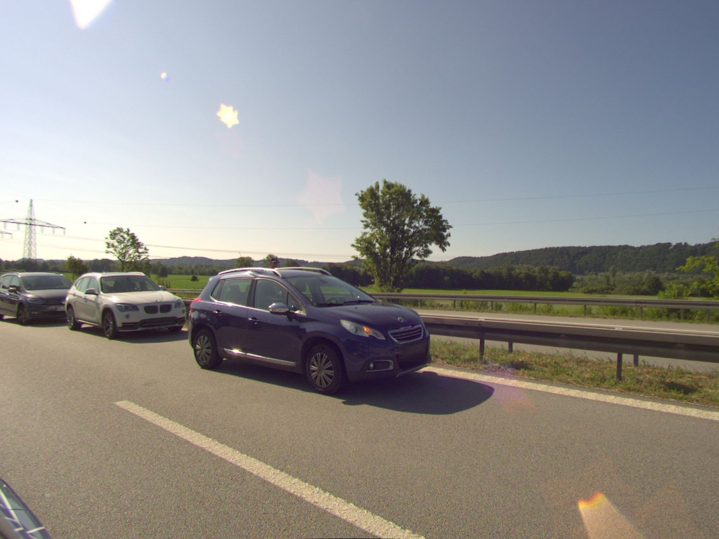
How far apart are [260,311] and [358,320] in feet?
5.23

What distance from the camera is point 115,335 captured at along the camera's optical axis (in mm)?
10348

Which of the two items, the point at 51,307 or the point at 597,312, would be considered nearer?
the point at 51,307

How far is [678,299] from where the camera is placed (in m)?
16.2

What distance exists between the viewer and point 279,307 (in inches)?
223

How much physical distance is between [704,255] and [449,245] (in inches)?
532

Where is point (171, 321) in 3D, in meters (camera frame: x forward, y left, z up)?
(10.92, 4.60, -1.25)

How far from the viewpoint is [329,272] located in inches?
282

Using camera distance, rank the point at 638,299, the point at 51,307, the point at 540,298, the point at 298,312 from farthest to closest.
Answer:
1. the point at 540,298
2. the point at 638,299
3. the point at 51,307
4. the point at 298,312

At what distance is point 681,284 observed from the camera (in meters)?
18.7

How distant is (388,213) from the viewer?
2946 cm

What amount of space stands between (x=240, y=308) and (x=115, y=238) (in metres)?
65.4

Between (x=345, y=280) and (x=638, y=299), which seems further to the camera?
(x=638, y=299)

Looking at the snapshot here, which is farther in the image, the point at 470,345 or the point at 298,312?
the point at 470,345

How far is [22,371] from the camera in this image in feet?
22.9

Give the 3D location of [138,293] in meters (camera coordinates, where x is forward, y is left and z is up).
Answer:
(11.21, 5.56, -0.58)

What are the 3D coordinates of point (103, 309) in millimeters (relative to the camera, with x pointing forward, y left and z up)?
(10612, 6094, -917)

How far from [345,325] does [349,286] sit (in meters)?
1.63

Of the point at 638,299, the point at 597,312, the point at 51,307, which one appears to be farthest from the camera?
the point at 597,312

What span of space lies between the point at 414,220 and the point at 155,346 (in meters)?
26.4

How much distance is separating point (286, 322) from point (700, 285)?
68.7 feet

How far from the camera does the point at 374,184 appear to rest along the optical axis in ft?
101

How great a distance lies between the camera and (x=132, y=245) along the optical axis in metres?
63.9
